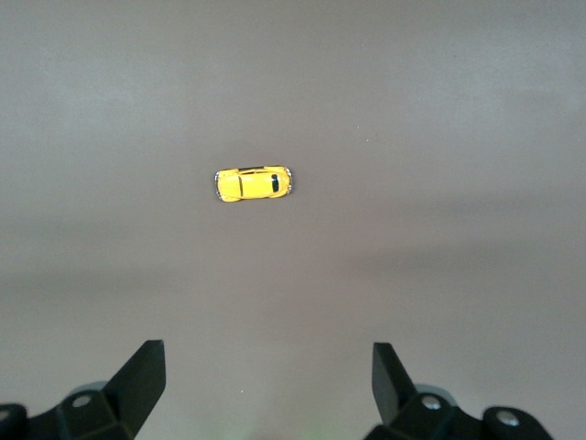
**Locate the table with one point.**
(265, 371)

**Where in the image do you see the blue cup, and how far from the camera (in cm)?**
This photo doesn't show any blue cup.

